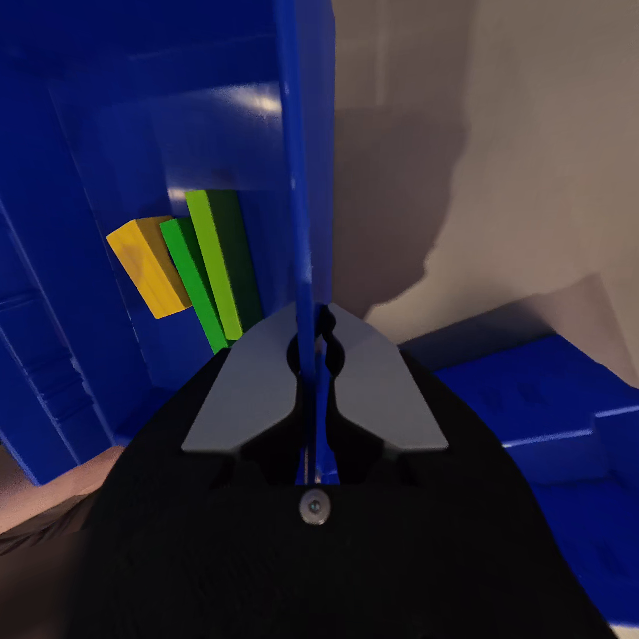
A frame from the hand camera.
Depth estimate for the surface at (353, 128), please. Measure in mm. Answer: Its depth is about 193 millimeters.
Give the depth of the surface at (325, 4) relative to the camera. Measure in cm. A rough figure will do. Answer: Maybe 9 centimeters.
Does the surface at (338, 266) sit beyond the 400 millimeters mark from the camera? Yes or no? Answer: No.
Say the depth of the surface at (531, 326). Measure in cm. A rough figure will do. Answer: The surface at (531, 326) sits about 22 centimeters away.
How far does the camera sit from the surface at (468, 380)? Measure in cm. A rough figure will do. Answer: Its depth is about 23 centimeters.
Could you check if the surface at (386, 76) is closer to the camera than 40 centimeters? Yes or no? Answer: Yes.
